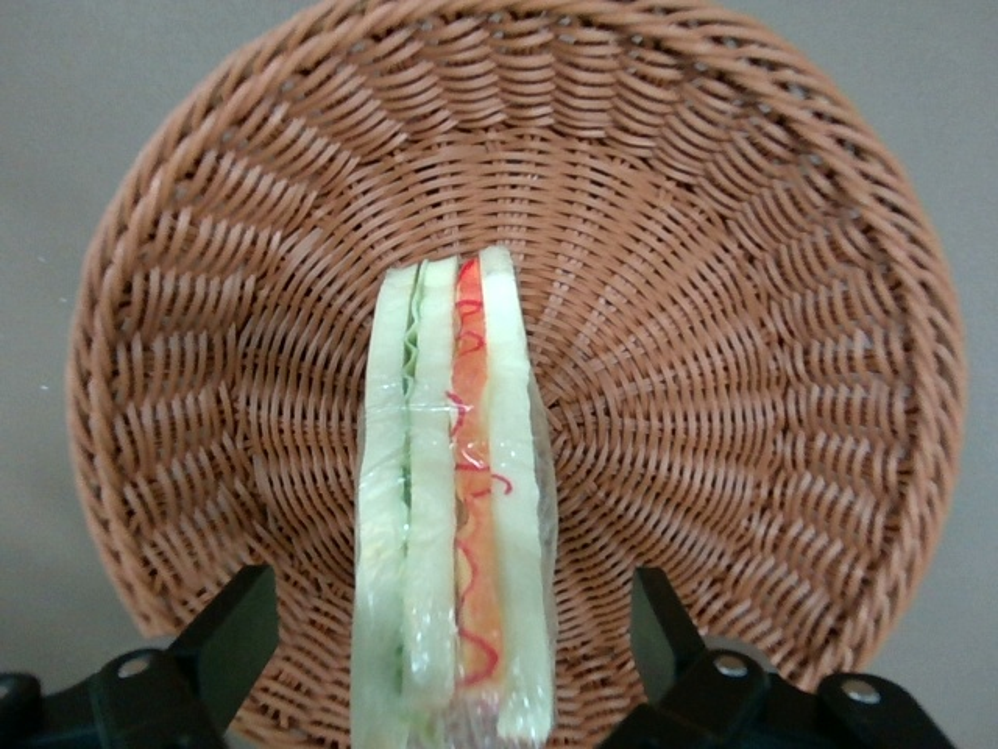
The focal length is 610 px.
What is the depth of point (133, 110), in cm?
23.1
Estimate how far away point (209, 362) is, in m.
0.230
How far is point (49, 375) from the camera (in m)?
0.251
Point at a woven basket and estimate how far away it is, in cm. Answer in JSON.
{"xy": [733, 344], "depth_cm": 22.9}
